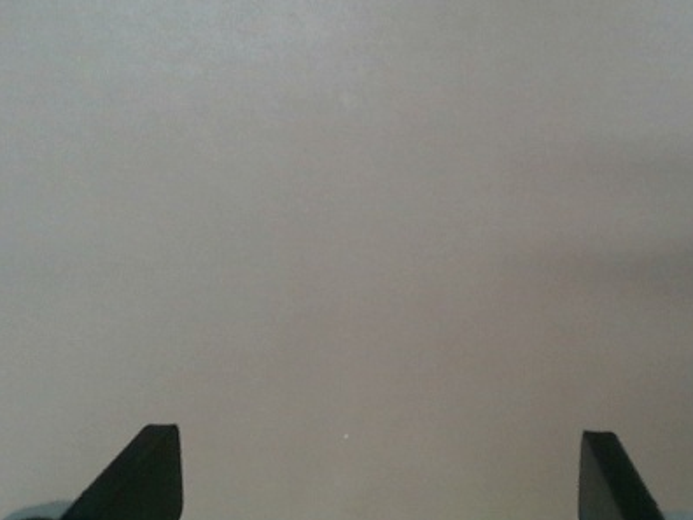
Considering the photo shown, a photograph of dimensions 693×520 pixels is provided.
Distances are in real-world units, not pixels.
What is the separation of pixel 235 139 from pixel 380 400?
0.287 metres

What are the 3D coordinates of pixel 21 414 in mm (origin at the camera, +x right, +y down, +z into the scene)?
(-333, 158, 752)

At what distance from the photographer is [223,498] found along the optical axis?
0.739m

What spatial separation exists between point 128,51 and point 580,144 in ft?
1.368

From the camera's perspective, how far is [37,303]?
714 mm

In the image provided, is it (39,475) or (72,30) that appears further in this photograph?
(39,475)

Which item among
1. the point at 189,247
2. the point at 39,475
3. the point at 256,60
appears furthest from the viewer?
the point at 39,475

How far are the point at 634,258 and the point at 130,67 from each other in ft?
1.622

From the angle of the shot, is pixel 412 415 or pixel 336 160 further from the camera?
pixel 412 415

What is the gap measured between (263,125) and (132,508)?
52.1cm

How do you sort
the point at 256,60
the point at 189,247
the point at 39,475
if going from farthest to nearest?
the point at 39,475 > the point at 189,247 > the point at 256,60

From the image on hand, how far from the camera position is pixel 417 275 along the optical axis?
2.096 feet

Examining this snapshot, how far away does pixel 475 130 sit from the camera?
23.41 inches

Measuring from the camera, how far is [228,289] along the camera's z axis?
67.5 centimetres

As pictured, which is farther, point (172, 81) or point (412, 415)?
point (412, 415)

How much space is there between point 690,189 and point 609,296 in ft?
0.400

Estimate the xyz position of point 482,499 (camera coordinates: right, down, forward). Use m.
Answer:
(0.138, 0.242, 0.690)

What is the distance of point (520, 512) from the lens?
0.687 metres

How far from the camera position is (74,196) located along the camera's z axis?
2.217 ft

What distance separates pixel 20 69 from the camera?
2.136ft

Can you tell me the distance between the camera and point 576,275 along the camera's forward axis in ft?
2.017

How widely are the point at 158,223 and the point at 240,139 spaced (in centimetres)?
11.7

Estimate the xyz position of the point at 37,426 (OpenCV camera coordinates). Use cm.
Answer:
(-31.8, 17.1, 75.2)
